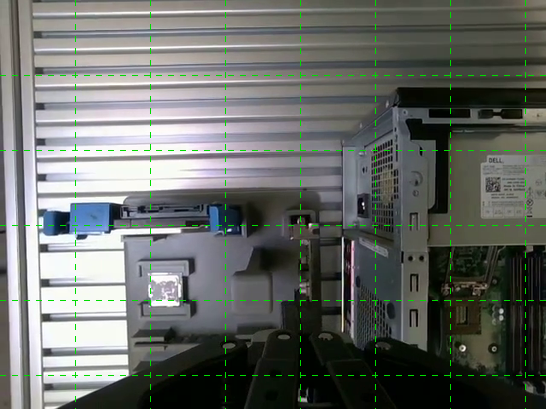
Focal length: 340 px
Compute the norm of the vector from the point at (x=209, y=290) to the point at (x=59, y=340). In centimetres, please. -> 18.2 centimetres.
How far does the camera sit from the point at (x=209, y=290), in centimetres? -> 37.1 centimetres.
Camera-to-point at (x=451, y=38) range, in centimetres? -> 37.5 centimetres.
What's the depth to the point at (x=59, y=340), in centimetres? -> 37.8 centimetres.
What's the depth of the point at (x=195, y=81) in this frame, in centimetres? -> 37.5 centimetres.
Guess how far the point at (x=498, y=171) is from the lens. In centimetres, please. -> 22.3 centimetres.
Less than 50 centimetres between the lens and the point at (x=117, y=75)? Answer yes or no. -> Yes.
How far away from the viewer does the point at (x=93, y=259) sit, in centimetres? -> 37.7 centimetres.
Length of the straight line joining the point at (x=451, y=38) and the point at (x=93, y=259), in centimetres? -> 47.4 centimetres.
